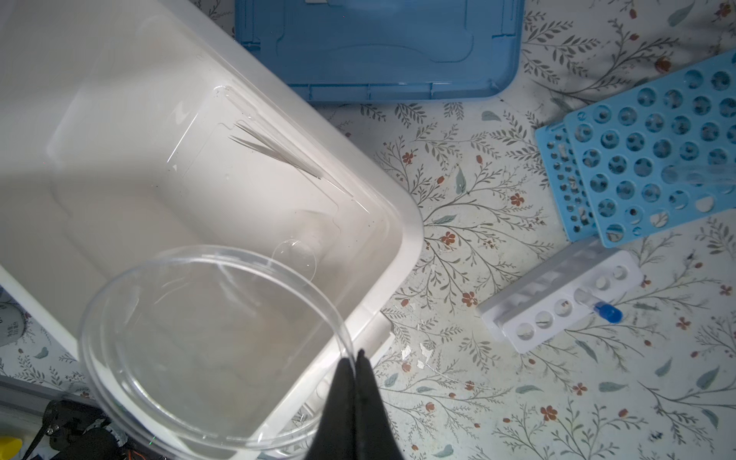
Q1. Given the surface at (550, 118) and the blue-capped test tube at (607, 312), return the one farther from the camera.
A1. The surface at (550, 118) sits farther back.

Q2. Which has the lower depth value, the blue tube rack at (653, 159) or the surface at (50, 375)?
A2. That's the blue tube rack at (653, 159).

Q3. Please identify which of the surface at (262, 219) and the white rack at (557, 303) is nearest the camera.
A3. Should be the white rack at (557, 303).

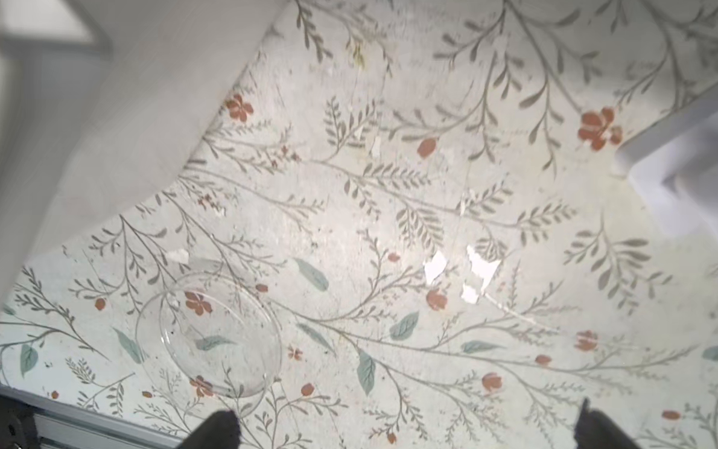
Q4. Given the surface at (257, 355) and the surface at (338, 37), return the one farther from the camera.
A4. The surface at (257, 355) sits farther back.

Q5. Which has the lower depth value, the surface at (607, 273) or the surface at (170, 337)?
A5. That's the surface at (607, 273).

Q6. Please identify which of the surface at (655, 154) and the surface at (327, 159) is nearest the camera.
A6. Should be the surface at (655, 154).

